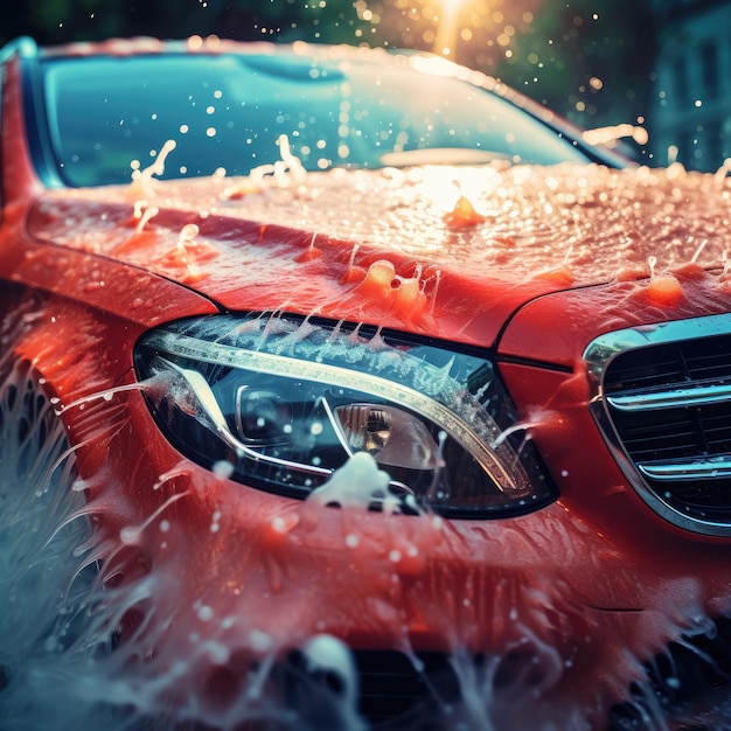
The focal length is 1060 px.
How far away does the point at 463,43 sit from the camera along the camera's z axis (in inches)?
347

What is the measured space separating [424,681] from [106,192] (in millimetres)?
1684

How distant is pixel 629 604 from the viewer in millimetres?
1557

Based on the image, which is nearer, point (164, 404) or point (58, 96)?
point (164, 404)

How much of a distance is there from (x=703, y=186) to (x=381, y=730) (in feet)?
6.00

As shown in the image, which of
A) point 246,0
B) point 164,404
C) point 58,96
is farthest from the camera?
point 246,0

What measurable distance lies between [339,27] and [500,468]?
8628 millimetres

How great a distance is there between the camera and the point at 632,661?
153 centimetres

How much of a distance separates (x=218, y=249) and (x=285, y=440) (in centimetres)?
56

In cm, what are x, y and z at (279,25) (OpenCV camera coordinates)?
(-79, -312, 969)

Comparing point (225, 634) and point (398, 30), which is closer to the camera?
point (225, 634)

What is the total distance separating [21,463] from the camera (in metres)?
2.15

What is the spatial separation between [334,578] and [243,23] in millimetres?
8729

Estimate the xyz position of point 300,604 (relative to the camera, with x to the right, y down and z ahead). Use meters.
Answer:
(-0.09, 0.33, 1.46)

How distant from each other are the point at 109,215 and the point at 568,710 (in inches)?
61.0

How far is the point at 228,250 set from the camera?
204 centimetres

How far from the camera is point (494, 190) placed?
261 cm

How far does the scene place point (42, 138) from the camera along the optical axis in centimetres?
301

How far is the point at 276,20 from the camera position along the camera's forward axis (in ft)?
31.7

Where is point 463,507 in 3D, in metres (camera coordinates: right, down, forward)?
(0.15, 0.21, 1.59)

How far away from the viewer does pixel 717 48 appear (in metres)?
29.1

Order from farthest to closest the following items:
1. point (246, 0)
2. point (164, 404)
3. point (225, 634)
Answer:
1. point (246, 0)
2. point (164, 404)
3. point (225, 634)
